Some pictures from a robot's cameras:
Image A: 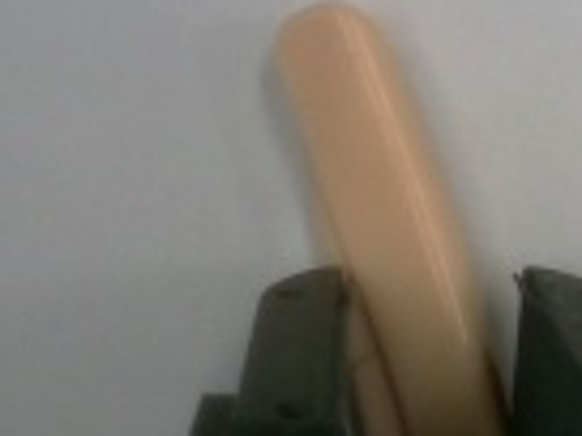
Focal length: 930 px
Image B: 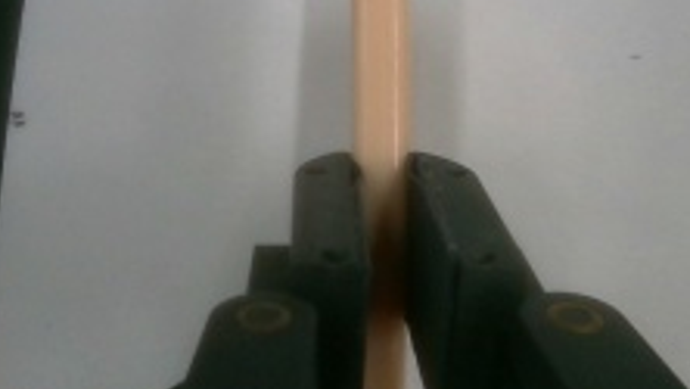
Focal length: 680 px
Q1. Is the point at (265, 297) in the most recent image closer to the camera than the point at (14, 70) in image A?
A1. Yes.

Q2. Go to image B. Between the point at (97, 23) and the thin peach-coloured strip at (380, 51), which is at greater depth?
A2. The point at (97, 23).

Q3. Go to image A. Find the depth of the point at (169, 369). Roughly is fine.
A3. 113 mm.

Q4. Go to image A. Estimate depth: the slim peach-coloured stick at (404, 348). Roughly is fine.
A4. 92 mm.

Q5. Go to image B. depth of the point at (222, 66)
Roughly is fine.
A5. 129 mm.

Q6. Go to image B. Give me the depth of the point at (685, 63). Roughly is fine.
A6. 132 mm.

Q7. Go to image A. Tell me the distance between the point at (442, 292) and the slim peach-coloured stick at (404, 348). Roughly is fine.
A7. 7 mm.

